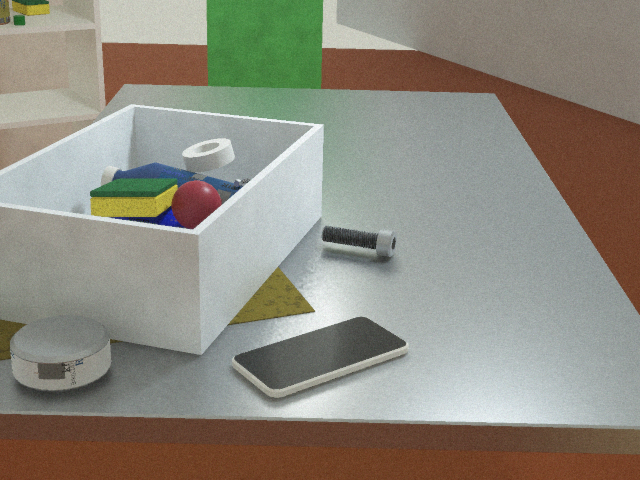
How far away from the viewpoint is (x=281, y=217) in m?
1.07

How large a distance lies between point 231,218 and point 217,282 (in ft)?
0.21

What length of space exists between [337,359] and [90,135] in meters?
0.46

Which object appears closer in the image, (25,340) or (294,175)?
(25,340)

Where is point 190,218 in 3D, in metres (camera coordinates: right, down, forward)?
(-0.131, -0.022, 0.982)

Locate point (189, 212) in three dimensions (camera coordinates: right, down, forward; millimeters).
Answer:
(-132, -28, 979)

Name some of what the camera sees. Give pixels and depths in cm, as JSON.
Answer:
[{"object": "phone", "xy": [318, 356], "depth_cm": 88.5}, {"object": "can", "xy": [60, 353], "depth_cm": 82.2}]

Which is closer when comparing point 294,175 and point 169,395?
point 169,395

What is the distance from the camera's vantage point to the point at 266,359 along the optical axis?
877mm

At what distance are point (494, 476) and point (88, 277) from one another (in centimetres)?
110.5

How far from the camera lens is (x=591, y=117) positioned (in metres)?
4.16

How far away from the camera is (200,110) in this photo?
5.575 ft

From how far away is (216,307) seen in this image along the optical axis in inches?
36.11

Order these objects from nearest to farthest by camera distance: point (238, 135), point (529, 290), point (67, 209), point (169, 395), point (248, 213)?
point (169, 395) < point (248, 213) < point (529, 290) < point (67, 209) < point (238, 135)

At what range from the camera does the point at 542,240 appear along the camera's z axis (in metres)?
1.18

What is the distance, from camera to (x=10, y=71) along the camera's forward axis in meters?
3.08

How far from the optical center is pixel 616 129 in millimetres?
3989

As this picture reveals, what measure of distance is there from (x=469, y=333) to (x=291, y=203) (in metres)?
0.27
